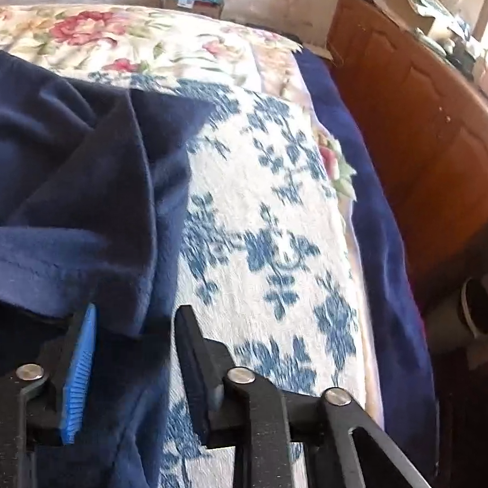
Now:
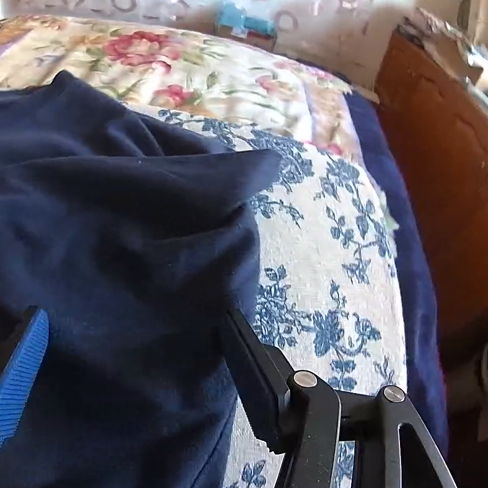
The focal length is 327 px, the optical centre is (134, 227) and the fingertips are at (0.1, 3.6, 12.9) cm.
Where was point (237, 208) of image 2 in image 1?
[162, 148]
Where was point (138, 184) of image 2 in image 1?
[70, 139]
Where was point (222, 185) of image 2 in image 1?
[145, 129]
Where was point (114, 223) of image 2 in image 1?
[55, 176]
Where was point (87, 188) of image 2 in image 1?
[29, 149]
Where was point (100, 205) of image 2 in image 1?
[41, 163]
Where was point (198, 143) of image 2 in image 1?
[123, 96]
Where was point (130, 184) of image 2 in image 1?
[64, 140]
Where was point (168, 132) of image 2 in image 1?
[96, 90]
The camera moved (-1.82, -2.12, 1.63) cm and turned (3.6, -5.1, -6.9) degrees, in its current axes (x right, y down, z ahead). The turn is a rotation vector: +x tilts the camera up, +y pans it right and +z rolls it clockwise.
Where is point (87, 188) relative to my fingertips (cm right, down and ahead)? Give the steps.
In image 1: (29, 149)
Lens distortion: too large to triangulate
Estimated depth: about 15.7 cm
Right of the camera = (x - centre x) * depth / focal length = (87 - 134) * 15.7 / 327 = -2.3 cm
Down from the camera = (y - centre y) * depth / focal length = (188 - 227) * 15.7 / 327 = -1.9 cm
Offset = (right, down, depth) - fingertips = (-2.3, -1.9, 15.7) - (0.1, 3.6, 12.9) = (-2.4, -5.5, 2.8) cm
Between the fingers? no
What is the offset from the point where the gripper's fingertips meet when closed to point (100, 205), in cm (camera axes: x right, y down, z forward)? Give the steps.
In image 1: (41, 163)
Lens distortion: too large to triangulate
Estimated depth: about 15.3 cm
Right of the camera = (x - centre x) * depth / focal length = (100 - 134) * 15.3 / 327 = -1.6 cm
Down from the camera = (y - centre y) * depth / focal length = (205 - 227) * 15.3 / 327 = -1.0 cm
Offset = (right, down, depth) - fingertips = (-1.6, -1.0, 15.3) - (0.1, 3.6, 12.9) = (-1.7, -4.6, 2.4) cm
Between the fingers? no
